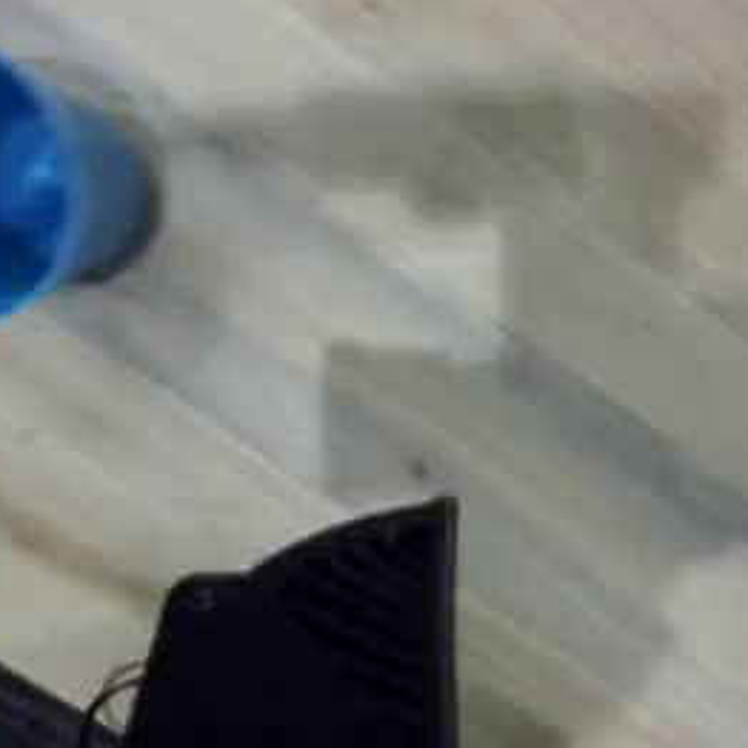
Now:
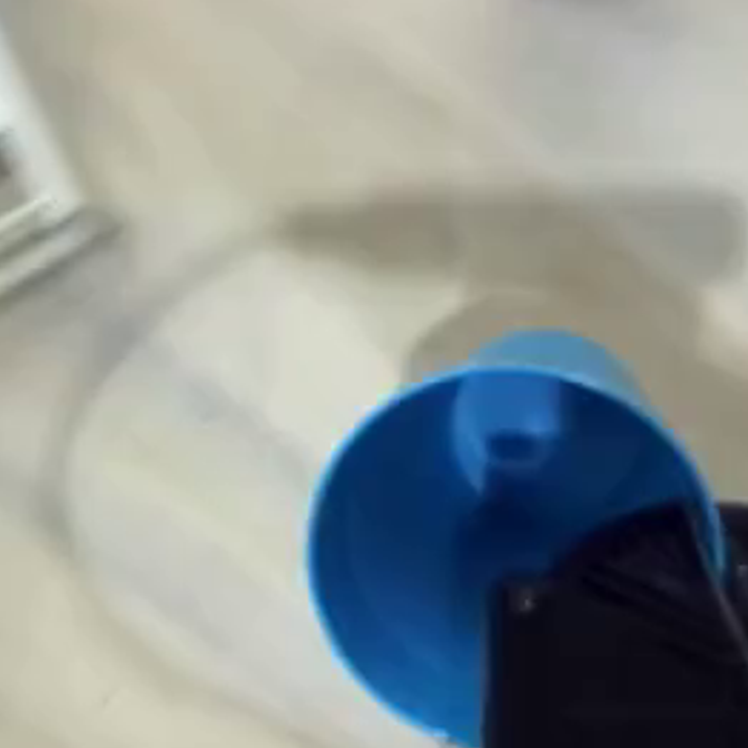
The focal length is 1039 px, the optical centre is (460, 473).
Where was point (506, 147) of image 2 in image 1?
out of view
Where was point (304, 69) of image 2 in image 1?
out of view
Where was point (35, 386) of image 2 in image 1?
out of view
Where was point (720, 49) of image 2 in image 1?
out of view
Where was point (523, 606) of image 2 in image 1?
on the gripper
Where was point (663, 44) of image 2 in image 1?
out of view
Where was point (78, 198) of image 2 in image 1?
out of view
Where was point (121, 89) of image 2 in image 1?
out of view
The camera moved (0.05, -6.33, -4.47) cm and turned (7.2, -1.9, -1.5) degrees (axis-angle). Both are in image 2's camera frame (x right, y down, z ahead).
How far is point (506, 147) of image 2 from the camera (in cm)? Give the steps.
Match in image 1: out of view, so can't triangulate
Estimated depth ≈ 39.6 cm
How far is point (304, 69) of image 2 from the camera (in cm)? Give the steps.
Match in image 1: out of view, so can't triangulate
Estimated depth ≈ 39.4 cm
